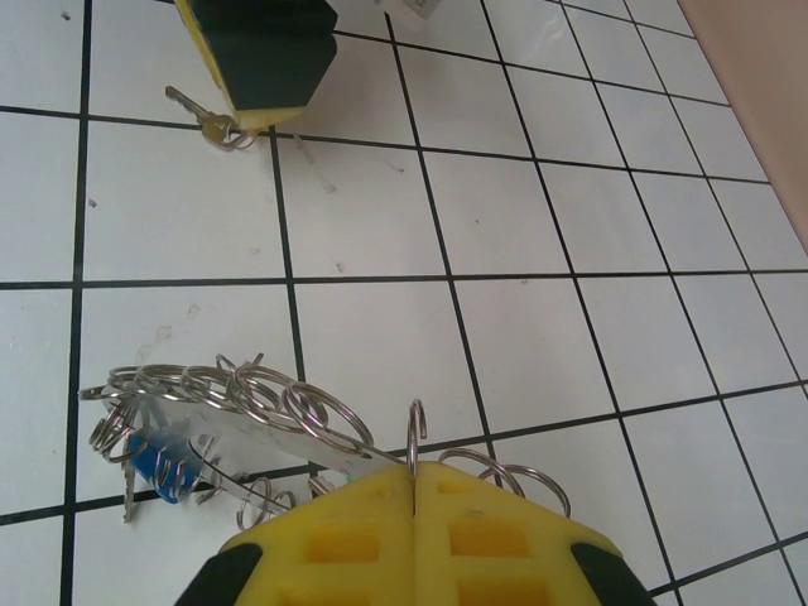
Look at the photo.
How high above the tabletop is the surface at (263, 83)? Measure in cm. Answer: 7.1 centimeters
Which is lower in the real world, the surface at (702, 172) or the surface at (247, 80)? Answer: the surface at (702, 172)
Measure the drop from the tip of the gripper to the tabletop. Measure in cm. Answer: 15.8 centimeters
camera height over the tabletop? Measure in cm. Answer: 25.0 centimeters
